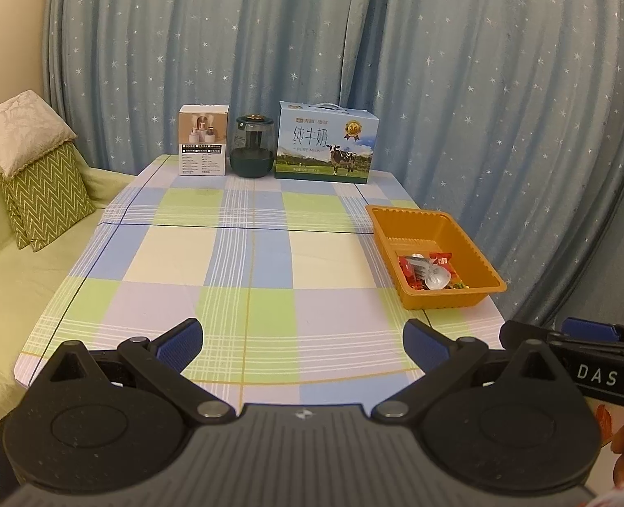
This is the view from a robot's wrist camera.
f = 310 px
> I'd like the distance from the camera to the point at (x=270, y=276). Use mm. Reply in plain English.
In camera coordinates, the point at (x=270, y=276) has a depth of 517 mm.
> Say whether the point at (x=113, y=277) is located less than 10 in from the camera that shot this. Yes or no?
no
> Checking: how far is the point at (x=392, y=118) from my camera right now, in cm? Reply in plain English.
From the viewpoint of this photo, the point at (x=392, y=118) is 95.0 cm away.
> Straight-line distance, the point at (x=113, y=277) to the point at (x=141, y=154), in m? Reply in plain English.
Taking depth into account, the point at (x=113, y=277) and the point at (x=141, y=154) are 1.026 m apart.
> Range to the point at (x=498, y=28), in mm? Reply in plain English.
The point at (x=498, y=28) lies at roughly 658 mm from the camera.
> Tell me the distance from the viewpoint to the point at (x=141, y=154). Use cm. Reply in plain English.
From the lens, the point at (x=141, y=154) is about 121.6 cm away.
